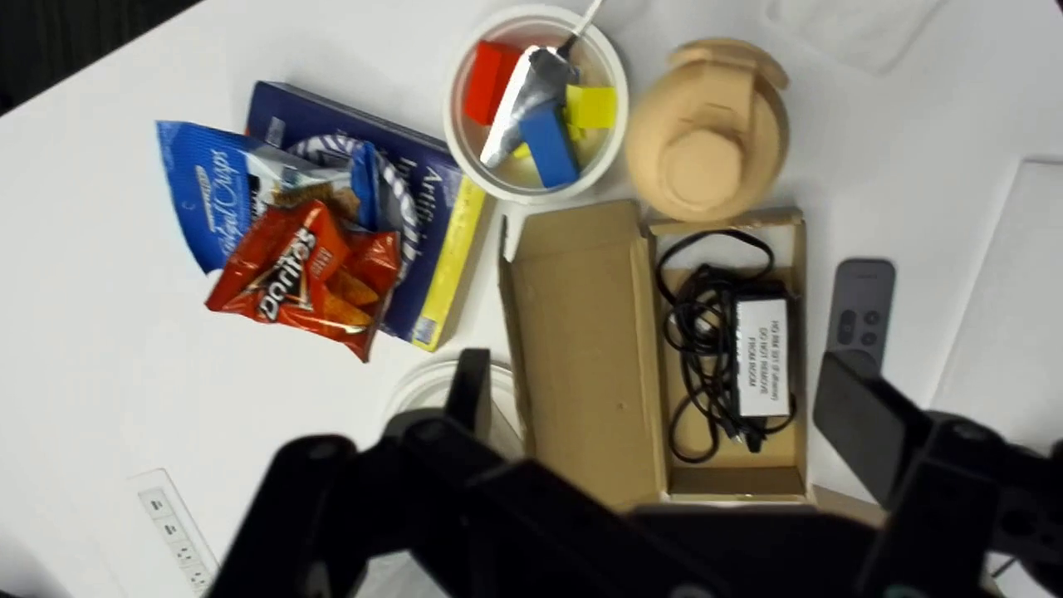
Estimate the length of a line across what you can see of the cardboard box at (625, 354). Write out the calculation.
True span ≈ 25.4 cm
Opposite edges: (512, 356), (803, 352)
Span in pixels = √((803 − 512)² + (356 − 352)²) = 291 px
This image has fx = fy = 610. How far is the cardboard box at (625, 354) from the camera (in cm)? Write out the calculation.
Depth = focal length × true span ÷ span in pixels = 610 × 25.4 ÷ 291 = 53.2 cm
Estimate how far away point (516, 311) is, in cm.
49.0
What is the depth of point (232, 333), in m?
0.702
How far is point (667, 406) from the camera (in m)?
0.581
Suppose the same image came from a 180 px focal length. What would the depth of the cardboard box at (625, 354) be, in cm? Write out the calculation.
Depth = focal length × true span ÷ span in pixels = 180 × 25.4 ÷ 291 = 15.7 cm
